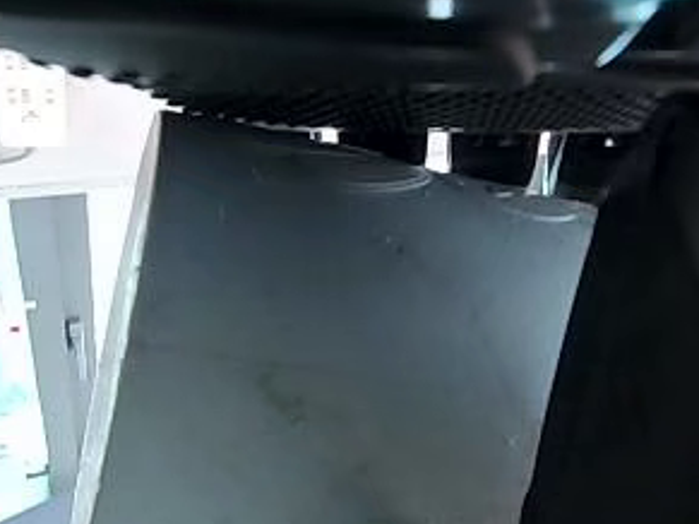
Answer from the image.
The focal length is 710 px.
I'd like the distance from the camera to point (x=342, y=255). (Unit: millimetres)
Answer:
87 mm
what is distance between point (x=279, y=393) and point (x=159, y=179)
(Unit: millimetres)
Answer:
28 mm
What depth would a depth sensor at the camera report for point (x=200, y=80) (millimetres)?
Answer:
72 mm
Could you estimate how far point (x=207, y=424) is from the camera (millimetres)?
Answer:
84 mm
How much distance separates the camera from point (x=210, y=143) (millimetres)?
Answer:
85 mm
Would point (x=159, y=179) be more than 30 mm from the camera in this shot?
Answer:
yes
